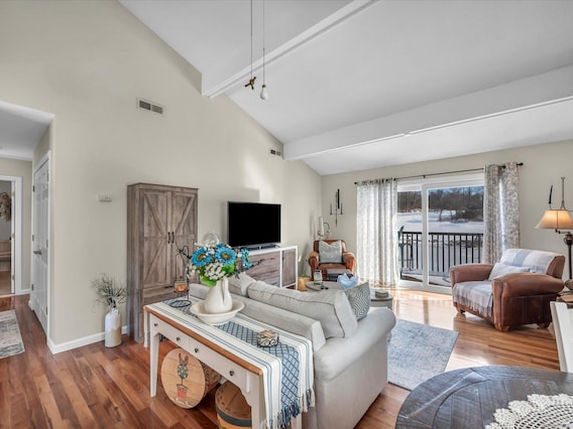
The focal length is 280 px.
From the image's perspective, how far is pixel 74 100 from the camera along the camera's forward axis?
9.65 feet

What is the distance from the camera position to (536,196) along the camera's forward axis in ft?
14.4

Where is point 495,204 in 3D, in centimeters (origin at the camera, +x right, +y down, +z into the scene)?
(337, -15, 464)

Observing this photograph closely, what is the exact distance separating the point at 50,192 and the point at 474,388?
12.5 feet

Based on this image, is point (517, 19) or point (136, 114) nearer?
point (517, 19)

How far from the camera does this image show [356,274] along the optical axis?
6119mm

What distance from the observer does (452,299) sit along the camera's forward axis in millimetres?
4532

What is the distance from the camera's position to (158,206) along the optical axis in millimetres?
3316

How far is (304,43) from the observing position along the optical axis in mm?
2872

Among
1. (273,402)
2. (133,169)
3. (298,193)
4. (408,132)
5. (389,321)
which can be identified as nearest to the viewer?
(273,402)

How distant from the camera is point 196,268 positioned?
169cm

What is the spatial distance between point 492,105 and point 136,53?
4.41 metres

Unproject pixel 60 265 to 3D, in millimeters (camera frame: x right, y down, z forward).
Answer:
(-2435, 547, 2843)

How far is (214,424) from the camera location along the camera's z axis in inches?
74.2

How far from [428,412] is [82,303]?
348cm

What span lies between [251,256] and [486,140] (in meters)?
4.13

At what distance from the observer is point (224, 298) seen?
1818 mm

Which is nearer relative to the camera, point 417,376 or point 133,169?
point 417,376

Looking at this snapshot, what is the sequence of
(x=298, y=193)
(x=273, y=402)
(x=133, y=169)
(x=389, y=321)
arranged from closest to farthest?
(x=273, y=402) → (x=389, y=321) → (x=133, y=169) → (x=298, y=193)

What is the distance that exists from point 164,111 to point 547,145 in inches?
221

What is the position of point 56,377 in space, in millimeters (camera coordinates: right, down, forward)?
(-2058, 1458, 2369)

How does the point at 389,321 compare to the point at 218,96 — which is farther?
the point at 218,96

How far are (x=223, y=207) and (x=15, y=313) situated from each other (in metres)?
3.35
